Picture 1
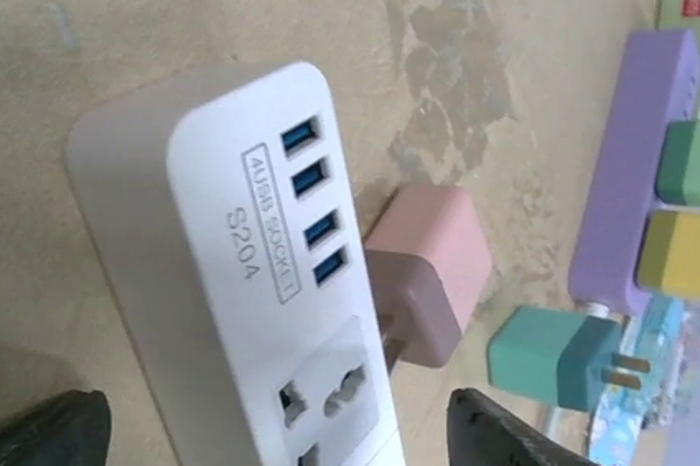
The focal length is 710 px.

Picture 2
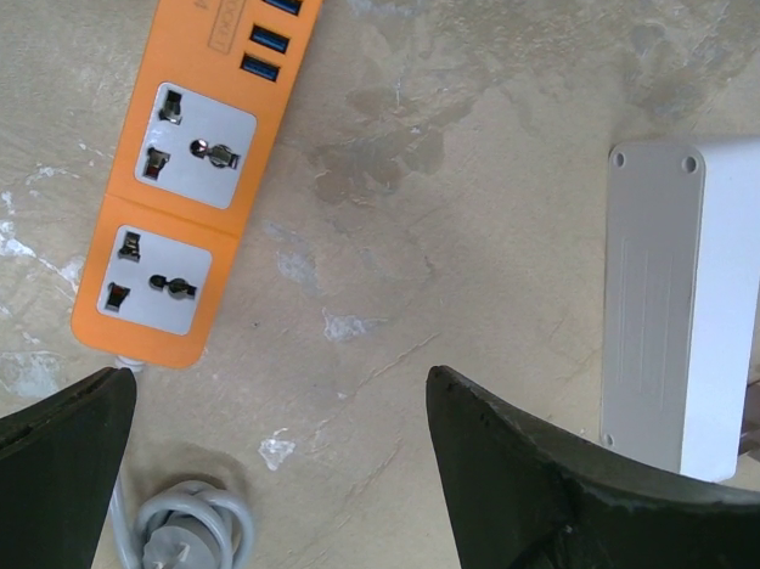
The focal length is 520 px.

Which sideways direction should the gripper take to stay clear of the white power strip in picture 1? right
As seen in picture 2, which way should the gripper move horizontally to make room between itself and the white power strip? left
